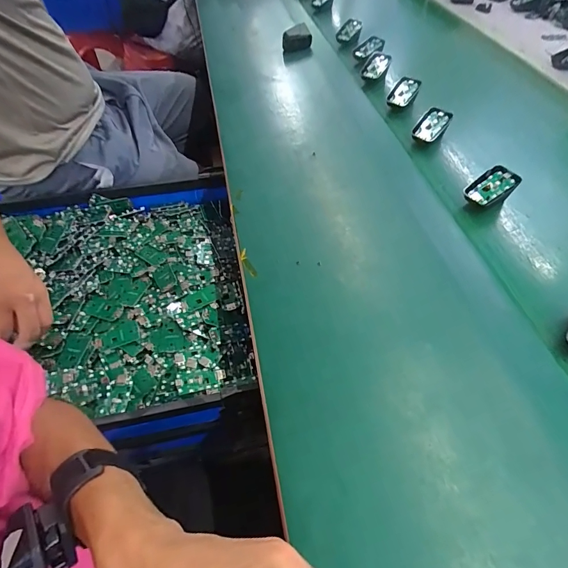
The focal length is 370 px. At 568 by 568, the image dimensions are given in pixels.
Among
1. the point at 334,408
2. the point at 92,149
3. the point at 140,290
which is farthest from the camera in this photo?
the point at 92,149

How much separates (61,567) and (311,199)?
1.521ft

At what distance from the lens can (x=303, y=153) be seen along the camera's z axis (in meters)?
0.599

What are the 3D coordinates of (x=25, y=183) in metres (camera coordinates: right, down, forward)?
(-0.473, -0.184, 0.677)

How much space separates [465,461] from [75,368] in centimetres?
47.7

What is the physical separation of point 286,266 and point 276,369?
0.448 feet

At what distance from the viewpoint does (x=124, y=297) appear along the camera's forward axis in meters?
0.586

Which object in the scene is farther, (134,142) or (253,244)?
(134,142)

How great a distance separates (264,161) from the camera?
600mm

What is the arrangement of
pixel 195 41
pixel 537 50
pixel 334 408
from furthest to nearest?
pixel 195 41 → pixel 537 50 → pixel 334 408

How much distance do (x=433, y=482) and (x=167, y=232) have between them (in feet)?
1.773

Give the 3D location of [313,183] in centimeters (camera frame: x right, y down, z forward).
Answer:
(4.4, -15.1, 55.6)

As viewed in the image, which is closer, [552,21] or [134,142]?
[134,142]

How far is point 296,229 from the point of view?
50.1 centimetres

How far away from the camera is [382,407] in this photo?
35.8 cm

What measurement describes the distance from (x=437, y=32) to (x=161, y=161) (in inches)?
40.04

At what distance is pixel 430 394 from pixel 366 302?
118 millimetres

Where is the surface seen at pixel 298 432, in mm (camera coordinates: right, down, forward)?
(14, 140, 350)

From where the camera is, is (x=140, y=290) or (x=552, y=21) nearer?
(x=140, y=290)

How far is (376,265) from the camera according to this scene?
0.452 meters

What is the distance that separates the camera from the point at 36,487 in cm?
30.8

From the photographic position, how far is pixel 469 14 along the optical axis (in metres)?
1.068

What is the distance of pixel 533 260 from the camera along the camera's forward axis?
46.7 cm
